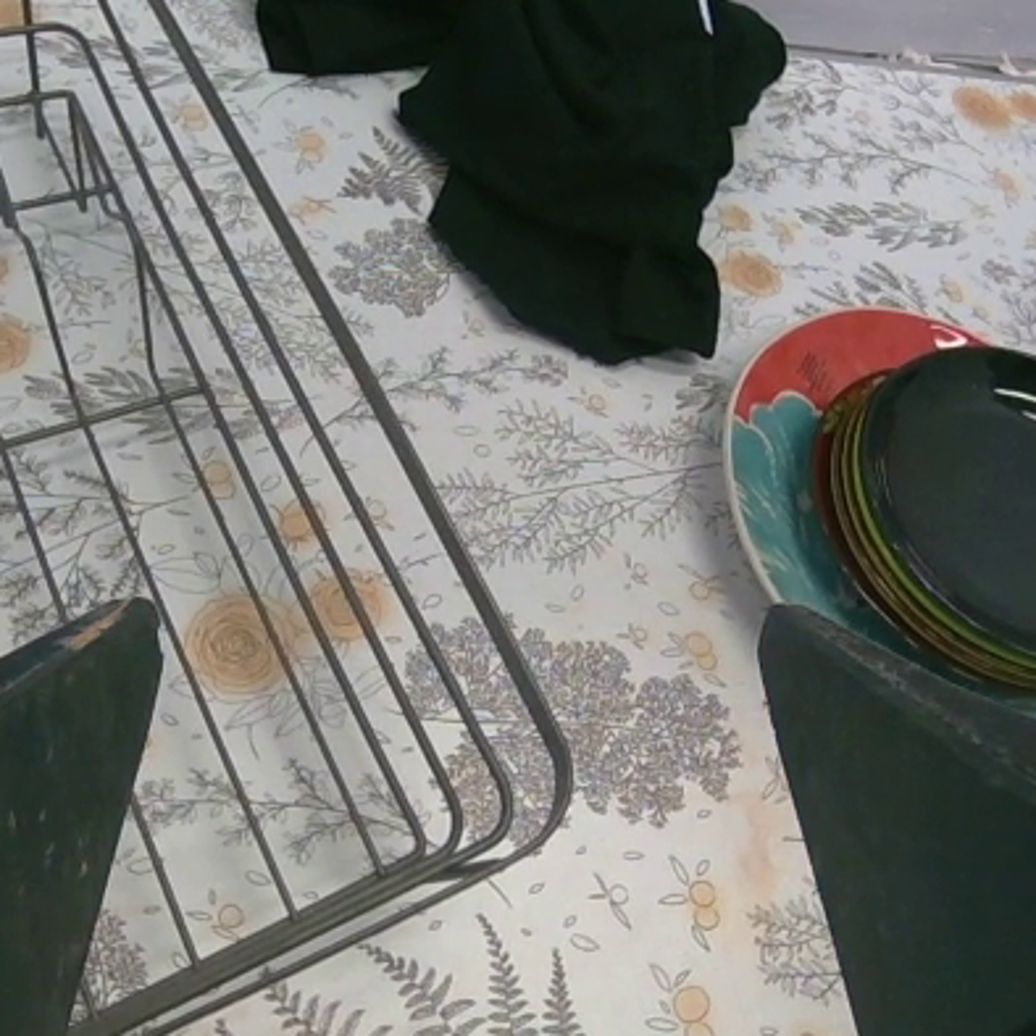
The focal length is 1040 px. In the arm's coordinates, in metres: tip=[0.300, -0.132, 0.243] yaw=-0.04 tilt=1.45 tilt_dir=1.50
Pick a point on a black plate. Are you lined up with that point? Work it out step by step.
Black plate: pixel (1018, 487)
Spot straight below the gripper: (295, 914)
Gap right in the picture ≈ 0.278 m
Gap up in the picture ≈ 0.171 m
Picture right, in the arm's axes = (cos(yaw), sin(yaw)) = (cos(-0.04), sin(-0.04)) = (0.999, -0.040)
Picture up, in the arm's axes = (-sin(yaw), cos(yaw)) = (0.040, 0.999)
Move = gap right × picture right + gap up × picture up = 0.278 × (0.999, -0.040) + 0.171 × (0.040, 0.999) = (0.285, 0.160) m
Goal = tip + move = (0.300, -0.132) + (0.285, 0.160) = (0.585, 0.028) m
Distance to move = √(0.285² + 0.160²) = 0.327 m
Lined up (within 0.02 m)? 0.327 ≥ 0.02, so no
